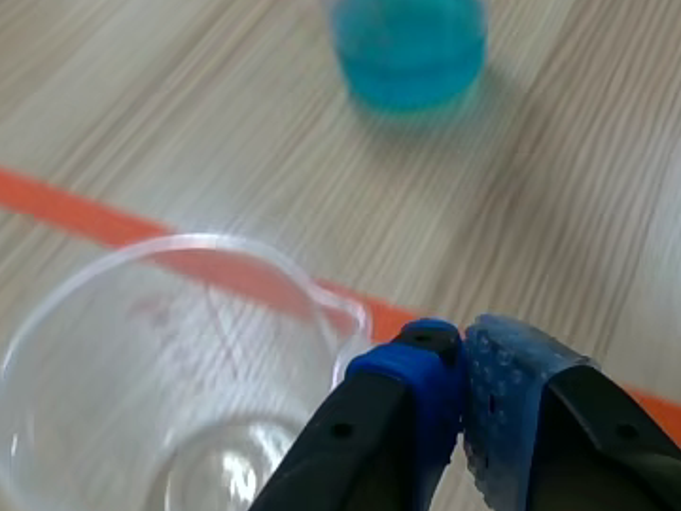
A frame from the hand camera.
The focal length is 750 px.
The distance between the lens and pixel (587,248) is 0.317 meters.
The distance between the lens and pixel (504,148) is 0.359 meters.
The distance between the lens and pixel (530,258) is 0.317 meters.
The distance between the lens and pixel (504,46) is 0.407 meters.
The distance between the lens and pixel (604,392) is 0.088 meters.
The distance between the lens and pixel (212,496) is 0.264 meters.
